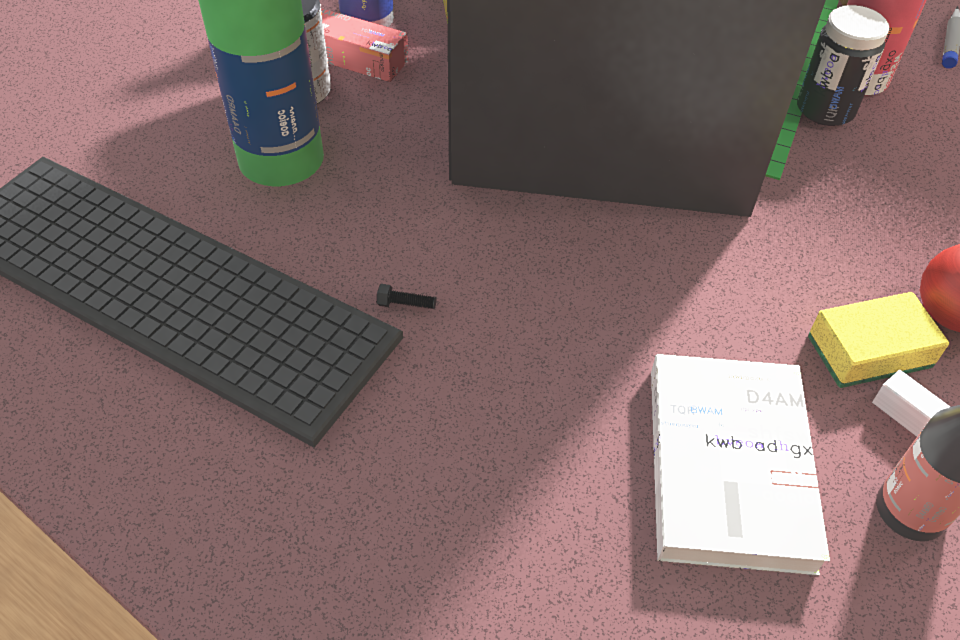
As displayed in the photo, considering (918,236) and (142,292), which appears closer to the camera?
(142,292)

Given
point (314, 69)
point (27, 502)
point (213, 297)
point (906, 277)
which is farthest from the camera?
point (314, 69)

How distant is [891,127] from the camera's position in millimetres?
1013

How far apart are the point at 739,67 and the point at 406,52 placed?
41.5cm

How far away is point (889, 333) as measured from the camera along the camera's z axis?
787mm

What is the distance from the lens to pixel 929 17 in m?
1.146

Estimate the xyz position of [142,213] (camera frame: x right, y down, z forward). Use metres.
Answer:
(-0.321, -0.101, 0.886)

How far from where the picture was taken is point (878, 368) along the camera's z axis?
783 mm

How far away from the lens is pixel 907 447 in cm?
75.9

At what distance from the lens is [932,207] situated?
93.6 centimetres

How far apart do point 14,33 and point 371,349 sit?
25.69 inches

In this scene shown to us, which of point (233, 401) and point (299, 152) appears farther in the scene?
point (299, 152)

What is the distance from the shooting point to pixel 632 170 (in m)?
0.893

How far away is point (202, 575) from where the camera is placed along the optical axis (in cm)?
67.9

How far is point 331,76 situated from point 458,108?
25.1 cm

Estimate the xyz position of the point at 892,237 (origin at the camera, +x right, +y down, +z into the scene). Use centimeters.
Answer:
(40.3, -8.1, 90.8)

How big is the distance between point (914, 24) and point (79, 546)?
940mm
